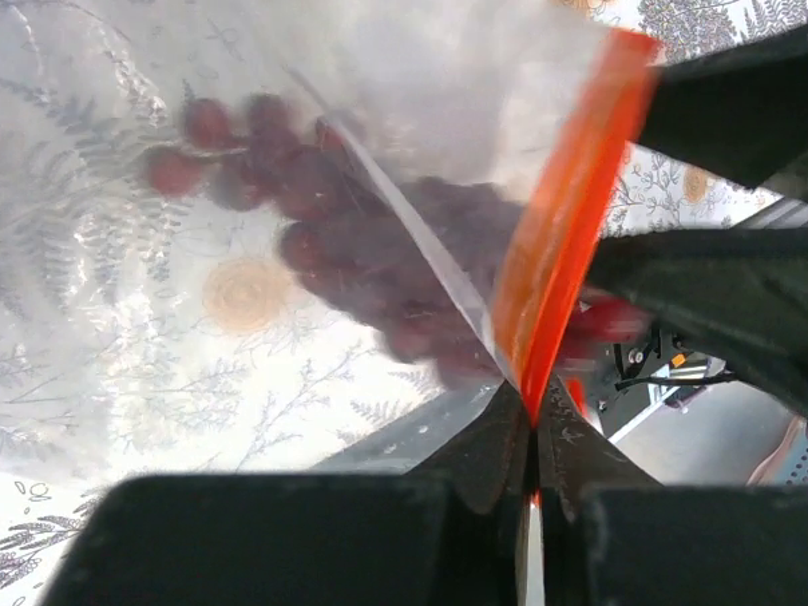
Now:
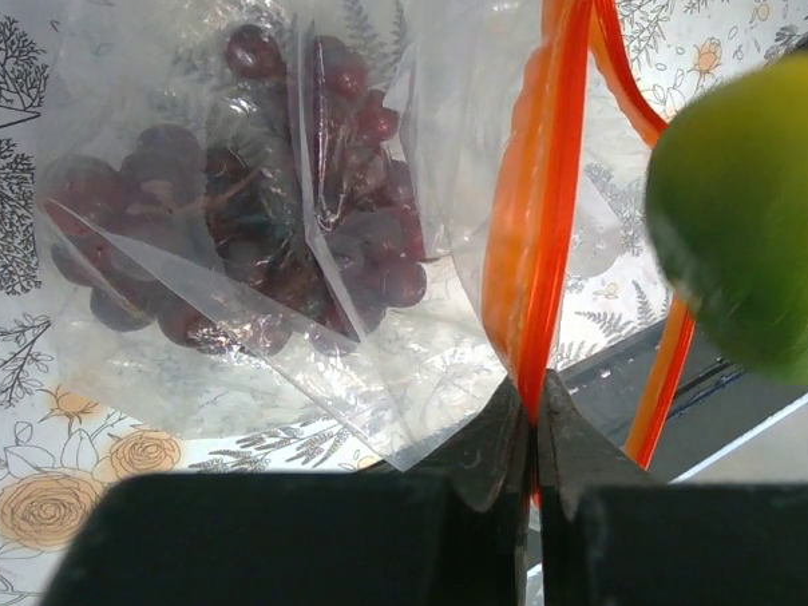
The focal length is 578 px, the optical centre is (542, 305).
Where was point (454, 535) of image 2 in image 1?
on the gripper
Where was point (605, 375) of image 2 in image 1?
[425, 429]
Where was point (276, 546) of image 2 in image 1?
on the gripper
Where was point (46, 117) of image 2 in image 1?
out of view
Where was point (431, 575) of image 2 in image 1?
on the gripper
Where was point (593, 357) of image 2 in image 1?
[409, 415]
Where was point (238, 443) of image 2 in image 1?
out of view
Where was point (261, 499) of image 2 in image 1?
on the gripper
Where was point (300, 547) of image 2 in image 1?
on the gripper
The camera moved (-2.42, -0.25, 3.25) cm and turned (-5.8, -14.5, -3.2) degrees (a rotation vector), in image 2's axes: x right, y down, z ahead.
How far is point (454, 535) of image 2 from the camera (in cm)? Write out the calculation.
In image 1: it moves with the camera, so can't triangulate
Depth ≈ 4.2 cm
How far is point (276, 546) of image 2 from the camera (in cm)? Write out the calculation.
In image 1: it moves with the camera, so can't triangulate
Depth ≈ 3.1 cm
